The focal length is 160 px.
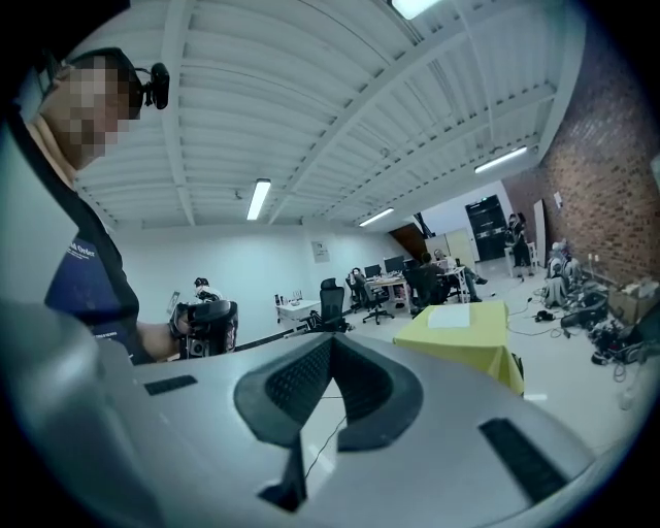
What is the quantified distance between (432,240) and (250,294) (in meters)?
6.83

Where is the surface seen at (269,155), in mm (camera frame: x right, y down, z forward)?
(-863, -1460, 1859)

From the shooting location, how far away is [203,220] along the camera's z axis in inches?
112.39

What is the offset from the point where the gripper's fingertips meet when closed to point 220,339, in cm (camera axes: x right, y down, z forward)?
(-20.4, 10.0, 13.3)

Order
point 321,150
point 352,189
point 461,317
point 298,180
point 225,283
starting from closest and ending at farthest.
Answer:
point 461,317 < point 321,150 < point 298,180 < point 225,283 < point 352,189

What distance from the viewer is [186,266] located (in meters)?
2.45

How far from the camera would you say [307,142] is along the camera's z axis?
180.6 centimetres

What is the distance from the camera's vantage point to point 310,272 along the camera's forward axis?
397.6cm

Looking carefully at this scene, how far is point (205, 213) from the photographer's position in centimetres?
272.3

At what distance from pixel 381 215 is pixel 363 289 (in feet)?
6.99

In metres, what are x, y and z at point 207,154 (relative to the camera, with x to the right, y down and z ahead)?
(-1.589, -1.356, 1.457)

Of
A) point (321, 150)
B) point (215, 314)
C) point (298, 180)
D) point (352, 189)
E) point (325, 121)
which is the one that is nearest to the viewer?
point (215, 314)

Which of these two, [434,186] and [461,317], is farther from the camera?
[434,186]

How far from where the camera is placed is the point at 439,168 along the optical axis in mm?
2795

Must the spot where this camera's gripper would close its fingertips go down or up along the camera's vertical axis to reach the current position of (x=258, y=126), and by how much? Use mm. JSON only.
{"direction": "up", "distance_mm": 1574}

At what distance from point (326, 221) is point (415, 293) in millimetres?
3152

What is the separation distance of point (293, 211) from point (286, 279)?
1733 mm

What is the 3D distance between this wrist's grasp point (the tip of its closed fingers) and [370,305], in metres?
3.28

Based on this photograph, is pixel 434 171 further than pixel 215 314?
Yes

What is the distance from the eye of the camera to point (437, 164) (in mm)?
2641

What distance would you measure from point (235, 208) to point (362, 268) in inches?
158.09

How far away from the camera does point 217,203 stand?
254.0cm

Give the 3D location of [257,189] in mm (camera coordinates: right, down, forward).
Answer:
(-1009, -957, 1901)

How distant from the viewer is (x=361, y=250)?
5.30 metres

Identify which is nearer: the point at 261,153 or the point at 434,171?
the point at 261,153

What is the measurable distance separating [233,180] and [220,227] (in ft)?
4.52

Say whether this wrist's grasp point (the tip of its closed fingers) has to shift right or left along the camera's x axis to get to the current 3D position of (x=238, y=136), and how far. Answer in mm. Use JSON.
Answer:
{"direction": "left", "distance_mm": 1097}
